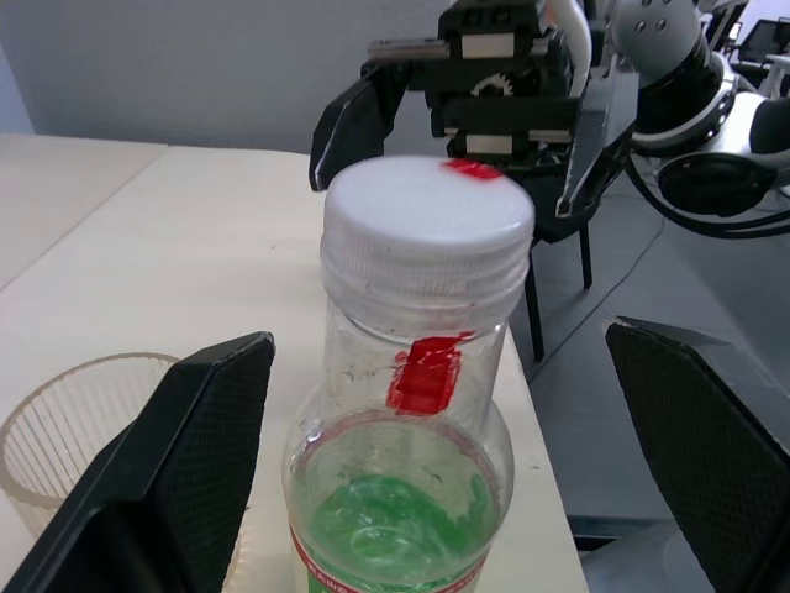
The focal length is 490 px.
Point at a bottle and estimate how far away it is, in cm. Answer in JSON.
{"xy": [393, 221], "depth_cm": 7.5}
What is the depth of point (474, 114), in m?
0.194
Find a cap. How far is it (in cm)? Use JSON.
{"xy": [426, 241], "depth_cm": 7.2}
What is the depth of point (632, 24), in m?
0.255
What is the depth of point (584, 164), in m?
0.132
